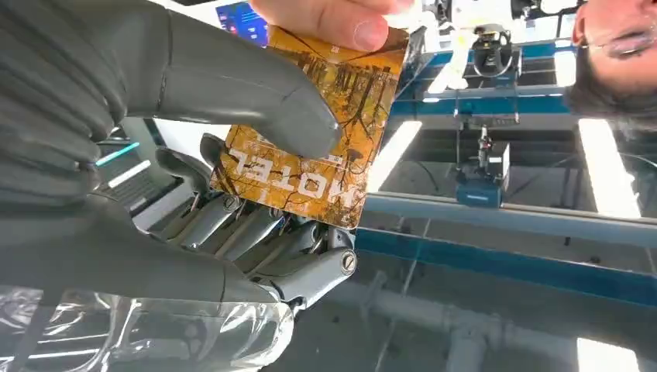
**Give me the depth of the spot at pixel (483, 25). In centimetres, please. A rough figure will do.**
183 centimetres

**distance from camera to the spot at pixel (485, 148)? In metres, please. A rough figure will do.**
2.17 metres

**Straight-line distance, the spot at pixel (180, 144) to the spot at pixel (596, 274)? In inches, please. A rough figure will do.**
148 inches

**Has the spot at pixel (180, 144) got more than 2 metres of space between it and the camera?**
Yes

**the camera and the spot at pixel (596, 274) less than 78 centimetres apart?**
No

